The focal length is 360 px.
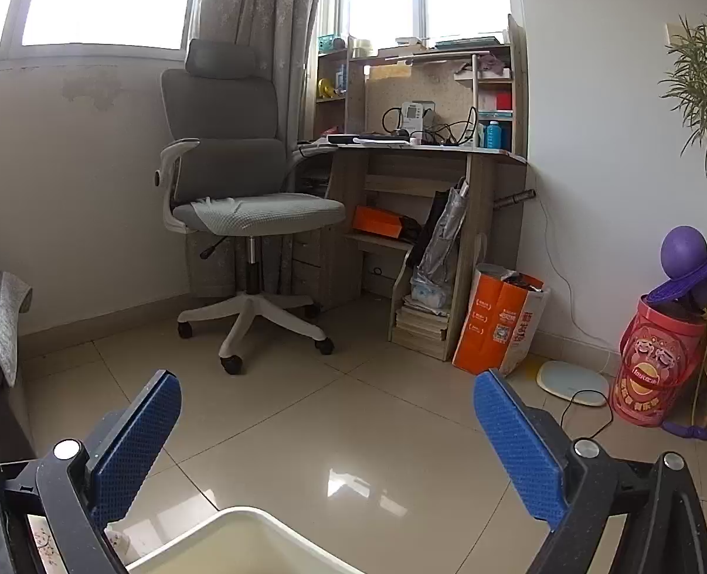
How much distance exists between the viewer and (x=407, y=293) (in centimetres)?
129.3

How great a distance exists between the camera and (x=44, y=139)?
791 mm

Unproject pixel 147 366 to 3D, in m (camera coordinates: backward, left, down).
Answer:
(-1.010, 0.656, 0.264)

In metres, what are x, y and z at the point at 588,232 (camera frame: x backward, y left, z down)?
(-1.042, -0.810, -0.178)

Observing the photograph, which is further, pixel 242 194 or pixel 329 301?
pixel 329 301

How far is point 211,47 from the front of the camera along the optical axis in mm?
1086

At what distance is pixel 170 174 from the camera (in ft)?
3.43

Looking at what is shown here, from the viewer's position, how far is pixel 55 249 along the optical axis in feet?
3.05

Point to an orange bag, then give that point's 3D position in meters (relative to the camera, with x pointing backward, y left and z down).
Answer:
(502, 318), at (-1.035, -0.454, 0.099)

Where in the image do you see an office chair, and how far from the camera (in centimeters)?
[247, 207], 92.1 centimeters

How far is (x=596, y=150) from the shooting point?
954 millimetres

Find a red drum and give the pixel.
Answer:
(658, 365)

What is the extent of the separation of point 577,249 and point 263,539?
1.23 meters

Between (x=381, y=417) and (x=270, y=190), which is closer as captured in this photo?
(x=381, y=417)

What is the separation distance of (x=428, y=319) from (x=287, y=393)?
0.54 metres

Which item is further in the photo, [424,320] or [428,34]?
[428,34]

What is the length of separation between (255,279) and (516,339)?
2.946ft

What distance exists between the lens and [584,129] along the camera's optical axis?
0.96 meters

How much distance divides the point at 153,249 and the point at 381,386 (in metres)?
0.98

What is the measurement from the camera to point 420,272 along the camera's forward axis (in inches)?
47.26

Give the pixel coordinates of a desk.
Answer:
(423, 154)
